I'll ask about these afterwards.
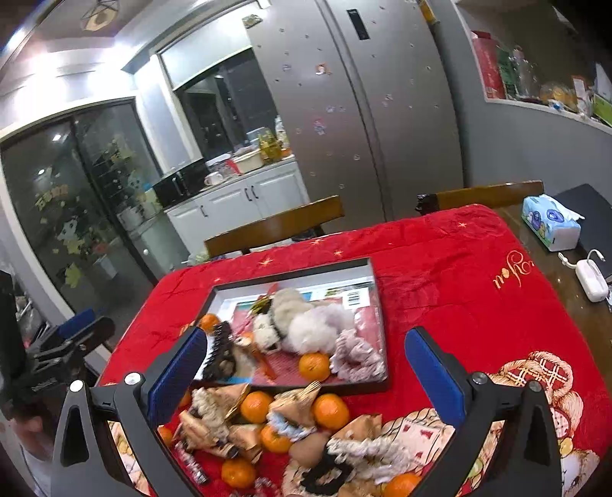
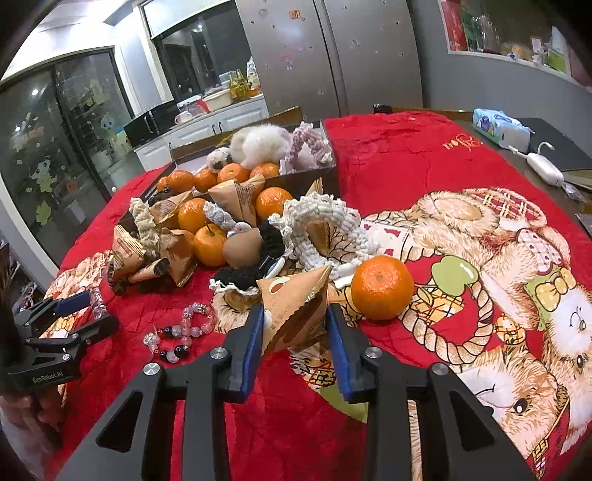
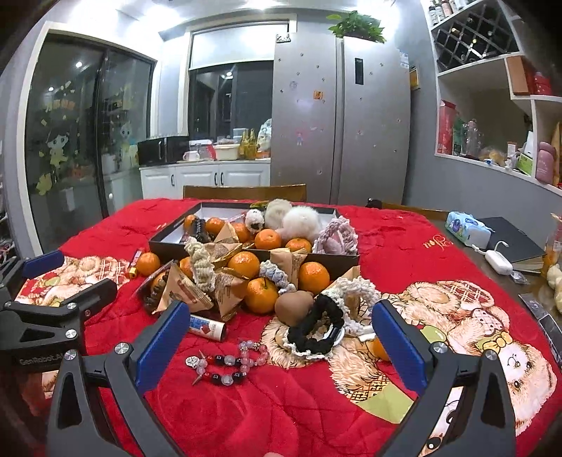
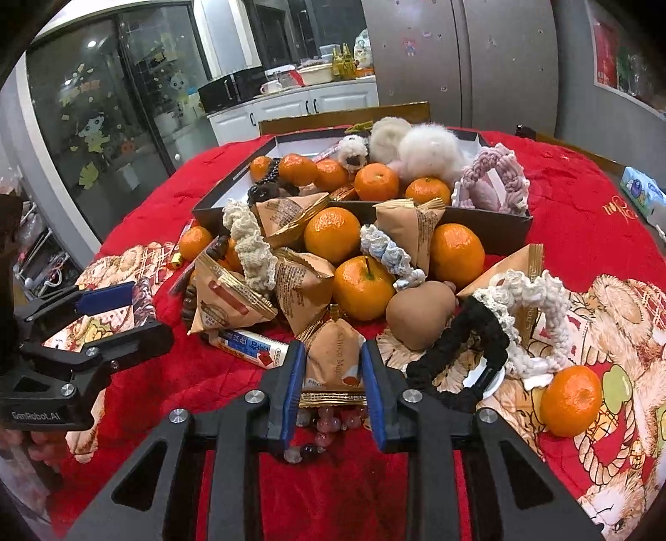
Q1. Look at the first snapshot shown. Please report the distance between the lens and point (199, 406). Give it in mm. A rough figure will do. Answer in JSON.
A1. {"answer_mm": 201}

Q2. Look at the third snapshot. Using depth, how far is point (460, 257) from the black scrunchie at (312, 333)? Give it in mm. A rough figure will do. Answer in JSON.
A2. {"answer_mm": 371}

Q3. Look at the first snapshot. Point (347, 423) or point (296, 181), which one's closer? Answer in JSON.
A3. {"answer": "point (347, 423)"}

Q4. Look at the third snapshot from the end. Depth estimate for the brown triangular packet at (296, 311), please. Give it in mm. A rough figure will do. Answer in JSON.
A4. {"answer_mm": 102}

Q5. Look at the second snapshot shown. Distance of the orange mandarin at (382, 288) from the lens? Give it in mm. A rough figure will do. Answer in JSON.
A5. {"answer_mm": 119}

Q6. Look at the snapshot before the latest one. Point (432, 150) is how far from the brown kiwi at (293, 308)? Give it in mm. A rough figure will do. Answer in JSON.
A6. {"answer_mm": 1274}

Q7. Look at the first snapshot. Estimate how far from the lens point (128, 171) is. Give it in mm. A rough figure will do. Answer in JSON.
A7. {"answer_mm": 1547}

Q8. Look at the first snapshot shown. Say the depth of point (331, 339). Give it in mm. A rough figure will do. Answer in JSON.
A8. {"answer_mm": 255}

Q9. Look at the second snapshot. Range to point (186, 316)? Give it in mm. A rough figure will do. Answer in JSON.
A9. {"answer_mm": 156}

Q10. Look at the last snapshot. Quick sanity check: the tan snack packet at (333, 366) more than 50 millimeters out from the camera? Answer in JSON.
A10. {"answer": true}

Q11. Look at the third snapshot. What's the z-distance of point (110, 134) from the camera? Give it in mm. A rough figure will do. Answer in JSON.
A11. {"answer_mm": 1301}

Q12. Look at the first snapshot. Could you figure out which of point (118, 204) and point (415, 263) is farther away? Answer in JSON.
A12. {"answer": "point (118, 204)"}

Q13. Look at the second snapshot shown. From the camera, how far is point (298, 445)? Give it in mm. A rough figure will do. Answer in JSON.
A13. {"answer_mm": 87}

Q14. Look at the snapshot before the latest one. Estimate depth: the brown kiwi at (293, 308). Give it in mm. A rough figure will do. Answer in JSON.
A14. {"answer_mm": 208}

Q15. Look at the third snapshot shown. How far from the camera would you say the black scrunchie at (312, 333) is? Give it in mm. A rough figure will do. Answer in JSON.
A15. {"answer_mm": 200}

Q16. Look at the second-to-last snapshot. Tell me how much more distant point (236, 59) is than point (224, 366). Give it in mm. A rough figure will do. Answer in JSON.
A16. {"answer_mm": 1437}

